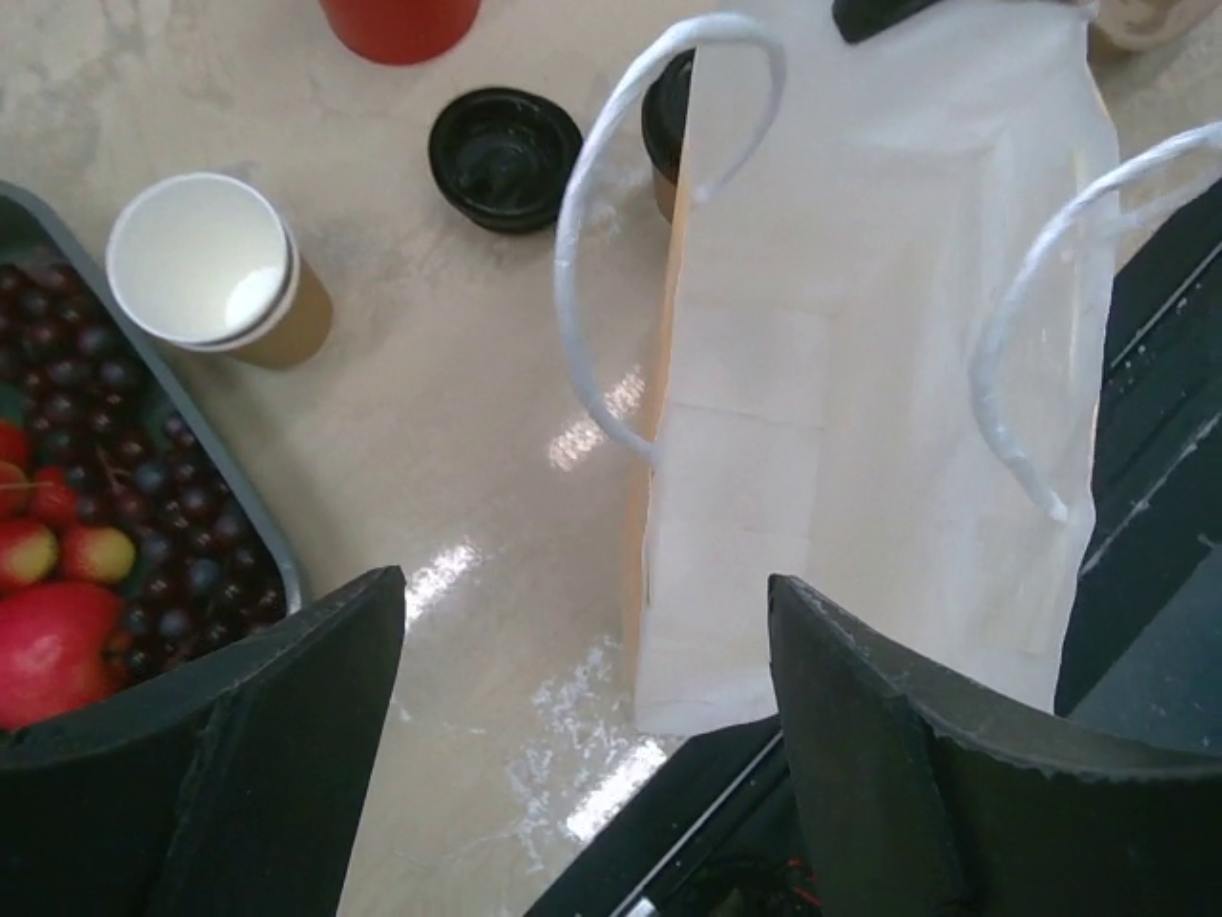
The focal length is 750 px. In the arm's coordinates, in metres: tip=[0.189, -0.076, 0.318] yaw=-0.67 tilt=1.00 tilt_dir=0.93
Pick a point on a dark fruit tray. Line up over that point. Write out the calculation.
Dark fruit tray: pixel (104, 411)
Going straight down, the gripper lands at: (621, 587)
Gap right in the image ≈ -0.293 m
Gap up in the image ≈ 0.097 m
Image right, in the arm's axes = (cos(yaw), sin(yaw)) = (cos(-0.67), sin(-0.67)) = (0.784, -0.621)
Image up, in the arm's axes = (-sin(yaw), cos(yaw)) = (0.621, 0.784)
Move = gap right × image right + gap up × image up = -0.293 × (0.784, -0.621) + 0.097 × (0.621, 0.784) = (-0.169, 0.258) m
New position = tip + move = (0.189, -0.076) + (-0.169, 0.258) = (0.020, 0.182) m
Distance to move = √((-0.169)² + 0.258²) = 0.308 m
Lined up already (within 0.02 m)? 0.308 ≥ 0.02, so no
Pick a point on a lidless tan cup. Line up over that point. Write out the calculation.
Lidless tan cup: pixel (210, 272)
Going straight down, the gripper lands at: (621, 587)
Gap right in the image ≈ -0.207 m
Gap up in the image ≈ 0.157 m
Image right, in the arm's axes = (cos(yaw), sin(yaw)) = (cos(-0.67), sin(-0.67)) = (0.784, -0.621)
Image up, in the arm's axes = (-sin(yaw), cos(yaw)) = (0.621, 0.784)
Move = gap right × image right + gap up × image up = -0.207 × (0.784, -0.621) + 0.157 × (0.621, 0.784) = (-0.065, 0.252) m
New position = tip + move = (0.189, -0.076) + (-0.065, 0.252) = (0.124, 0.176) m
Distance to move = √((-0.065)² + 0.252²) = 0.260 m
Lined up already (within 0.02 m)? 0.260 ≥ 0.02, so no
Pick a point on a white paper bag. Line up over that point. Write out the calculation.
White paper bag: pixel (816, 392)
Going straight down, the gripper lands at: (621, 587)
Gap right in the image ≈ 0.119 m
Gap up in the image ≈ 0.117 m
Image right, in the arm's axes = (cos(yaw), sin(yaw)) = (cos(-0.67), sin(-0.67)) = (0.784, -0.621)
Image up, in the arm's axes = (-sin(yaw), cos(yaw)) = (0.621, 0.784)
Move = gap right × image right + gap up × image up = 0.119 × (0.784, -0.621) + 0.117 × (0.621, 0.784) = (0.166, 0.018) m
New position = tip + move = (0.189, -0.076) + (0.166, 0.018) = (0.355, -0.058) m
Distance to move = √(0.166² + 0.018²) = 0.167 m
Lined up already (within 0.02 m)? 0.167 ≥ 0.02, so no
